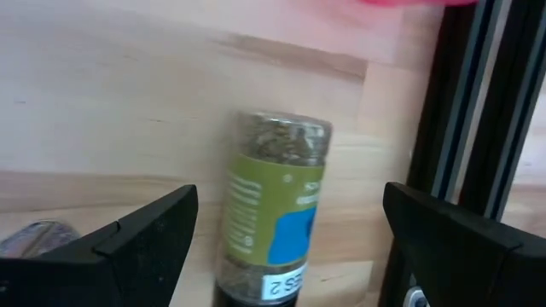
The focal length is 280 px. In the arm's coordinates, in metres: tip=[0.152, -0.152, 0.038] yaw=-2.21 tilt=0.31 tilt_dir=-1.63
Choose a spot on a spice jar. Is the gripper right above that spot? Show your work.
Spice jar: at (273, 205)
Where the gripper would land: (289, 189)
Gap right in the image ≈ -0.007 m
Gap up in the image ≈ -0.007 m
Image right, in the arm's axes = (cos(yaw), sin(yaw)) = (cos(-2.21), sin(-2.21)) = (-0.597, -0.803)
Image up, in the arm's axes = (-sin(yaw), cos(yaw)) = (0.803, -0.597)
Move = gap right · image right + gap up · image up = -0.007 · (-0.597, -0.803) + (-0.007) · (0.803, -0.597) = (-0.001, 0.010) m
Goal = tip + move = (0.152, -0.152) + (-0.001, 0.010) = (0.151, -0.142) m
Length of the move = √((-0.001)² + 0.010²) = 0.010 m
Lined up (within 0.02 m)? 0.010 < 0.02, so yes
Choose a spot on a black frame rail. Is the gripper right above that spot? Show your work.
Black frame rail: at (461, 128)
Where the gripper would land: (289, 189)
Gap right in the image ≈ 0.122 m
Gap up in the image ≈ 0.021 m
Image right, in the arm's axes = (cos(yaw), sin(yaw)) = (cos(-2.21), sin(-2.21)) = (-0.597, -0.803)
Image up, in the arm's axes = (-sin(yaw), cos(yaw)) = (0.803, -0.597)
Move = gap right · image right + gap up · image up = 0.122 · (-0.597, -0.803) + 0.021 · (0.803, -0.597) = (-0.056, -0.111) m
Goal = tip + move = (0.152, -0.152) + (-0.056, -0.111) = (0.096, -0.263) m
Length of the move = √((-0.056)² + (-0.111)²) = 0.124 m
Lined up (within 0.02 m)? 0.124 ≥ 0.02, so no
